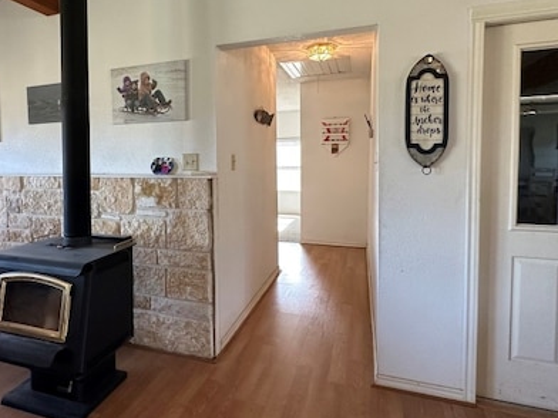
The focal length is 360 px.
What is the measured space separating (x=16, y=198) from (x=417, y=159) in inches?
112

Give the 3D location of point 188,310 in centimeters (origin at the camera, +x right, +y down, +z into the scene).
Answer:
(-61, 66, 239)

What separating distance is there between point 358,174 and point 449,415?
363 cm

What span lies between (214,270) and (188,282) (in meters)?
0.19

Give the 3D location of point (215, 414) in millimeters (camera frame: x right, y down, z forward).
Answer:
(-349, 1046, 1951)

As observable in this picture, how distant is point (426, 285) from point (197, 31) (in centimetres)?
200

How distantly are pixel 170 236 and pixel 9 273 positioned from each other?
93 cm

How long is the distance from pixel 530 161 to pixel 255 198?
1.84 metres

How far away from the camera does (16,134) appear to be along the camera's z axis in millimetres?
2563

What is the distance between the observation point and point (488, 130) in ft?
6.85

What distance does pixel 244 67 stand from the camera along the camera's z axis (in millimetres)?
2731

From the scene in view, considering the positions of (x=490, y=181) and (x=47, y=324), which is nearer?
(x=47, y=324)

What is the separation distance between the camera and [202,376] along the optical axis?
7.42 ft

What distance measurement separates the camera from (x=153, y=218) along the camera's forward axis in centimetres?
234

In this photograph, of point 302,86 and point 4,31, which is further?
point 302,86

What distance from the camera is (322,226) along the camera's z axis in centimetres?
557

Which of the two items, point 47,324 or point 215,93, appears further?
point 215,93

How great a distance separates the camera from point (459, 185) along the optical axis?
2.05m

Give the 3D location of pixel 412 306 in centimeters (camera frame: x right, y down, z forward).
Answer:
(69, 51, 220)

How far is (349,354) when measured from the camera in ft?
8.56

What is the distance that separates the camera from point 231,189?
257 centimetres

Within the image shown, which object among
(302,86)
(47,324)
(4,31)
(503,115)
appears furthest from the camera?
(302,86)

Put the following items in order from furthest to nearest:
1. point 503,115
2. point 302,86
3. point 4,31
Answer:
point 302,86
point 4,31
point 503,115
